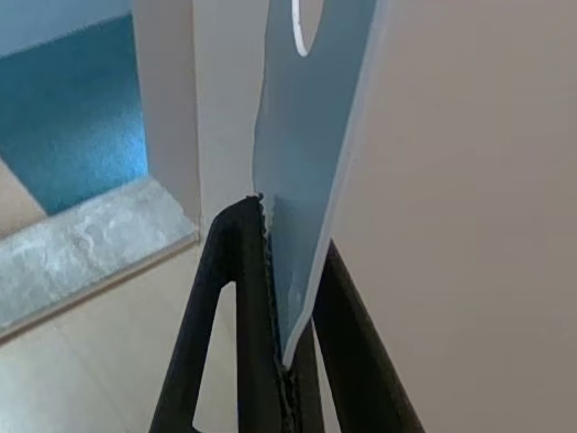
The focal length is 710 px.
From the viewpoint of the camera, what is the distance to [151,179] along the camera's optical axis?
5.184 ft

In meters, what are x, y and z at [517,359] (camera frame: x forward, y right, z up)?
(0.508, 0.156, -0.101)

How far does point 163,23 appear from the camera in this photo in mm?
1210

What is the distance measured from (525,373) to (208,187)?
84.0 centimetres

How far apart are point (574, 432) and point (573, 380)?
0.122 feet

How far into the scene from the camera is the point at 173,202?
1527 mm

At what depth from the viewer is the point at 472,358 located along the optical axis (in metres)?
0.56

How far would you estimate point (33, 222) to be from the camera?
1485mm

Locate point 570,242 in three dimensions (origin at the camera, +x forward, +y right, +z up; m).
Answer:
(0.434, 0.162, -0.016)

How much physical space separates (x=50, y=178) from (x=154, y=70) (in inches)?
17.29

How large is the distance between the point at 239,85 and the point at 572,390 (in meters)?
0.65

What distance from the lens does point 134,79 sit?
1.92m

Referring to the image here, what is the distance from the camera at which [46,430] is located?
112.4 cm

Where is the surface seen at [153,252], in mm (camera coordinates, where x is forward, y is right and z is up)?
(1420, -280, -75)

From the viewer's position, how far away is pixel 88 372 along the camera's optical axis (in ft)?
3.98

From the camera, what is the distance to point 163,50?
125.2 cm
